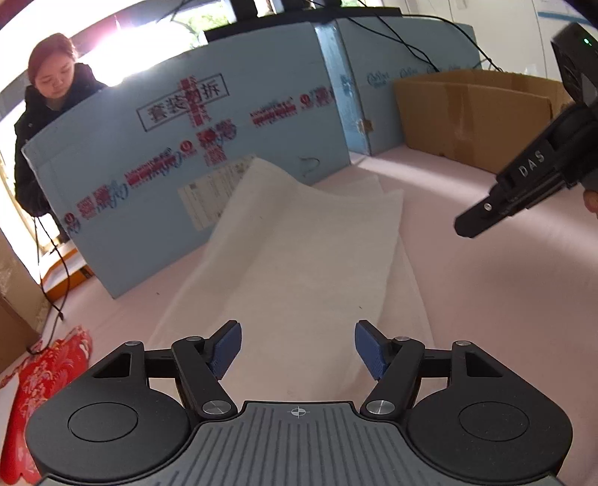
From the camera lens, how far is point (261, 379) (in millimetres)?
203

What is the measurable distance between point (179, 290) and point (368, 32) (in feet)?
1.76

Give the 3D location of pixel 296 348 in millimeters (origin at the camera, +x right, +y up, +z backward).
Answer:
(-3, -74, -220)

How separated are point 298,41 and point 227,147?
0.686 feet

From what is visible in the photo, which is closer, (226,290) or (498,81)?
(226,290)

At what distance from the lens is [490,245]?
0.791 feet

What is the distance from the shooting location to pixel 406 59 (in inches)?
16.95

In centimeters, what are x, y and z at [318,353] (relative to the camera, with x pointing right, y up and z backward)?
(1.4, -7.5, -21.1)

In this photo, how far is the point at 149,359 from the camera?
3.14 inches

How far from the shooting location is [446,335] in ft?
0.61

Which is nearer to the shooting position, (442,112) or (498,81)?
(442,112)

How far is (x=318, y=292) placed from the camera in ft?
0.87

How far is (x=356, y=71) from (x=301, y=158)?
198 mm

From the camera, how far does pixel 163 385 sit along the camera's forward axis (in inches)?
8.25

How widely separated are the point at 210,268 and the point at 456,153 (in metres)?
0.42

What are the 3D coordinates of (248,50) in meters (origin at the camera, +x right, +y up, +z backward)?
(-0.075, 0.301, -0.319)

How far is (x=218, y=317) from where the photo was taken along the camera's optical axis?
27.4cm

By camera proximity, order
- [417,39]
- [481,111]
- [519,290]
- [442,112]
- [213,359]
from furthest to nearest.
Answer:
[417,39], [442,112], [481,111], [519,290], [213,359]

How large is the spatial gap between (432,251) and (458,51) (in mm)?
593

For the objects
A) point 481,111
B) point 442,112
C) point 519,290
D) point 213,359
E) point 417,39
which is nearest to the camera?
point 213,359

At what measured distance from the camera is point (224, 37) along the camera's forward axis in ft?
1.02

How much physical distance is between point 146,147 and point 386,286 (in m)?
0.34

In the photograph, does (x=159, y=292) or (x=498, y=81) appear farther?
(x=498, y=81)
